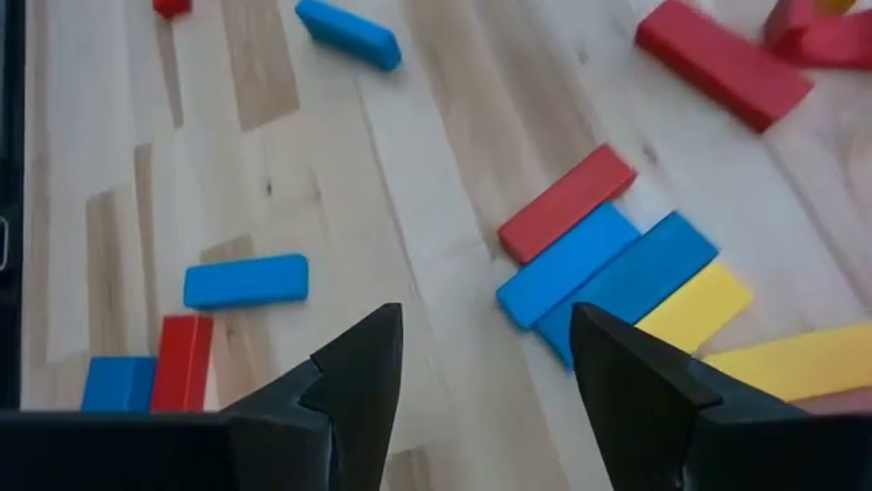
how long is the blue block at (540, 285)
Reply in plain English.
7.6cm or so.
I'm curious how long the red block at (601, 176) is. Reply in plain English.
7.5cm or so.
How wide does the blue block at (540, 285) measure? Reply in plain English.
Something like 2.4cm.
